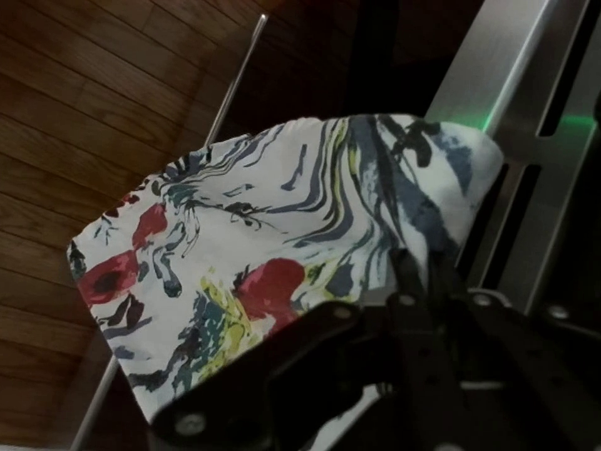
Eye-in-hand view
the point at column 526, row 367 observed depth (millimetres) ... 89
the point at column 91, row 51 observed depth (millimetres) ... 794
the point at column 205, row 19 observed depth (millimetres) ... 865
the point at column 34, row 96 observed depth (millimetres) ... 769
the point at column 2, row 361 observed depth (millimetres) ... 803
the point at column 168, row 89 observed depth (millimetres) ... 857
